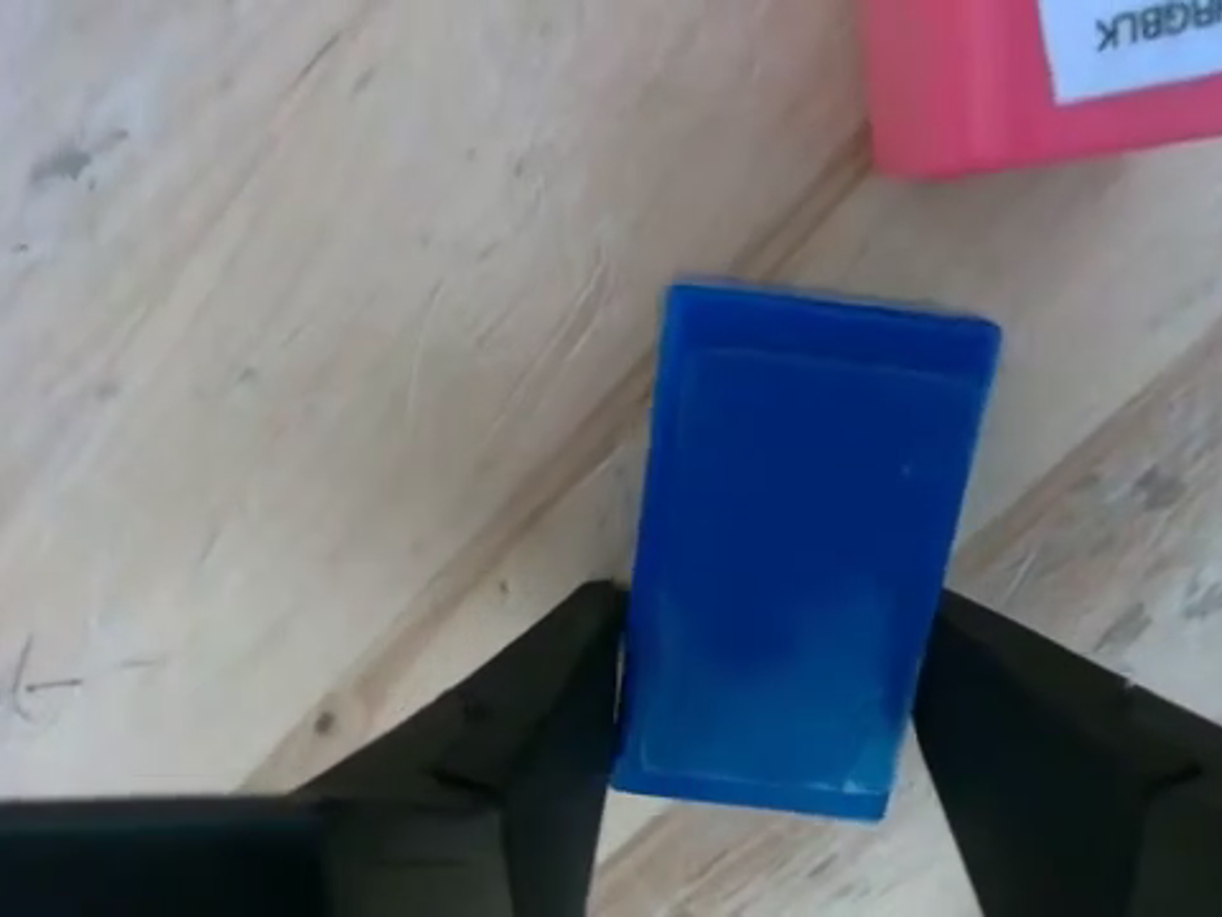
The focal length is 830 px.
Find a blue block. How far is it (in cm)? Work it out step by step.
Location: (798, 551)
Edges: (638, 532), (939, 585)
Size in the image = √((939 − 638)² + (585 − 532)²) = 306 px
Actual size ≈ 3.3 cm
Depth = focal length × actual size ÷ size in the image = 830 × 3.3 ÷ 306 = 9.0 cm
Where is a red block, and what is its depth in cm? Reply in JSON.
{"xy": [1101, 72], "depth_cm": 6.9}
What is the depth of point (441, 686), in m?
0.114
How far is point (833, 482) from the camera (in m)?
0.086
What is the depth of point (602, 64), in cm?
8.3
